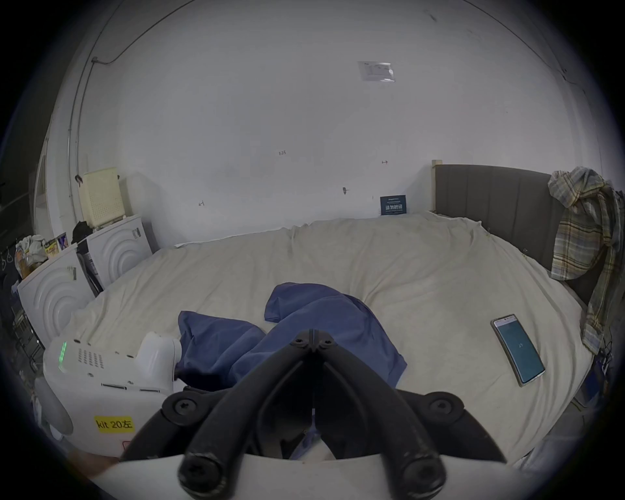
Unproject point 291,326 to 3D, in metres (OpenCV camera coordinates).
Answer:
(-0.034, 0.121, 0.275)

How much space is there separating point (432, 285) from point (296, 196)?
0.91m

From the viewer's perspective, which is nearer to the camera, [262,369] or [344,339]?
[262,369]

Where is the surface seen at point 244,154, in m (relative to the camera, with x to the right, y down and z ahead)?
(-0.422, -0.595, 1.010)

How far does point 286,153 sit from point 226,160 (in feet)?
1.32

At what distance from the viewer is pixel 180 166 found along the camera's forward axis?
103.1cm

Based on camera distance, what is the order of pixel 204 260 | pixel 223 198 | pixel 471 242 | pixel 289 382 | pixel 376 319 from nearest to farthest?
pixel 289 382, pixel 376 319, pixel 471 242, pixel 204 260, pixel 223 198

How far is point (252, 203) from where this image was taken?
3.697ft

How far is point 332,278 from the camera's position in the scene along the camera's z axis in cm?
49.9

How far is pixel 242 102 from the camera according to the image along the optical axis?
0.87 m

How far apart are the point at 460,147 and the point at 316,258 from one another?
1301 mm

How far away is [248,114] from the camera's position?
90.5 centimetres

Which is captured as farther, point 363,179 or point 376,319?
point 363,179

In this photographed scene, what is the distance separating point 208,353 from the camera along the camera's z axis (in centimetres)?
28.7

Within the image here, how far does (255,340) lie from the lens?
29.0 cm

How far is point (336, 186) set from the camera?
3.511 ft

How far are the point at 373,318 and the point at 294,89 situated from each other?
123.6cm

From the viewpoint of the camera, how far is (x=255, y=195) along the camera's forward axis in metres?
1.11

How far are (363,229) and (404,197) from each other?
482 millimetres

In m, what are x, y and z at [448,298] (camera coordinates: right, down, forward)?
(0.310, 0.109, 0.339)

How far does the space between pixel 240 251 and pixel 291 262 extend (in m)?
0.32

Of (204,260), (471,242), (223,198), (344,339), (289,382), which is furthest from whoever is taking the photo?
(223,198)
